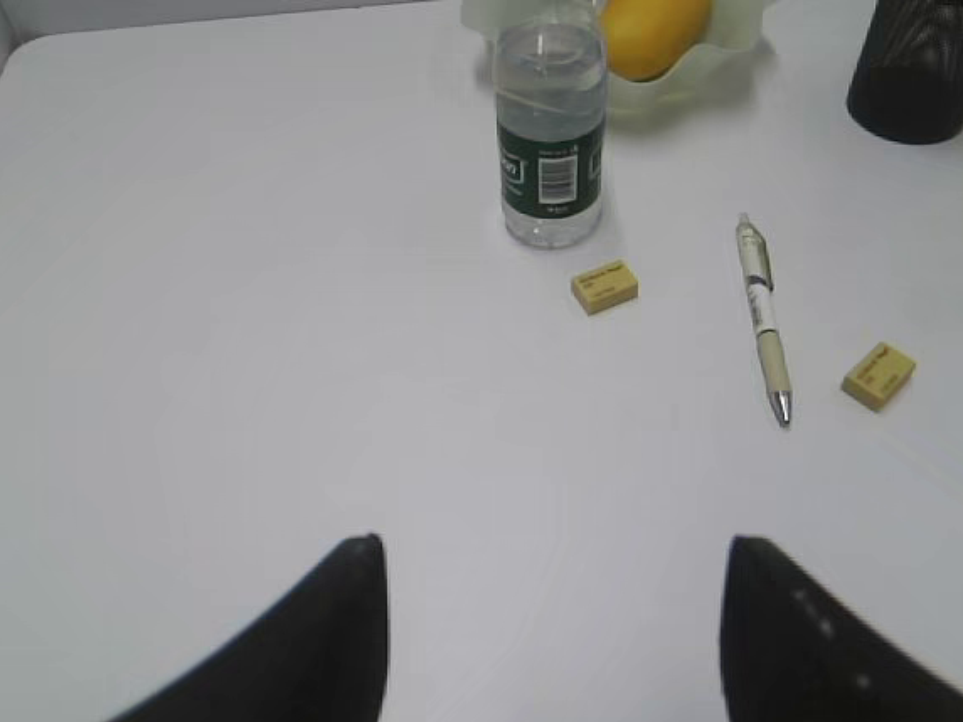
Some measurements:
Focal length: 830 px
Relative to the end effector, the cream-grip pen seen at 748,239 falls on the right.
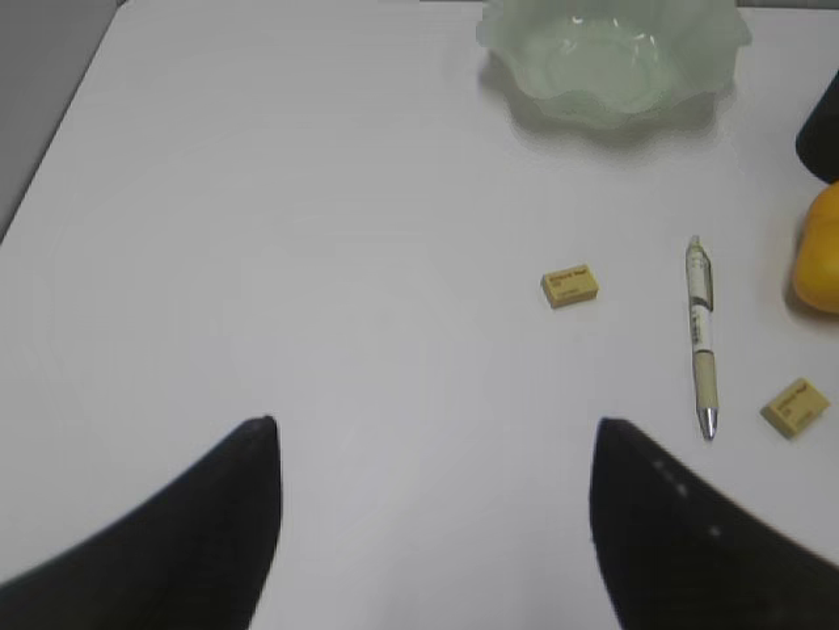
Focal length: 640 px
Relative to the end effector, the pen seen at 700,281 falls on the right.
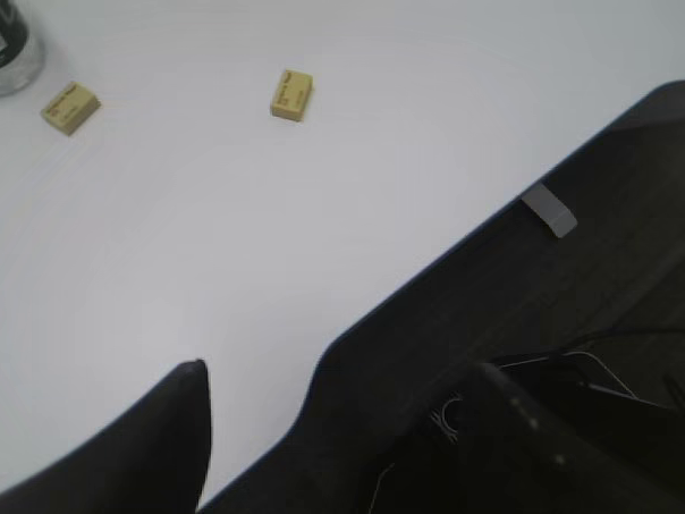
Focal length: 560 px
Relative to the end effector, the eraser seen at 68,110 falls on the left.
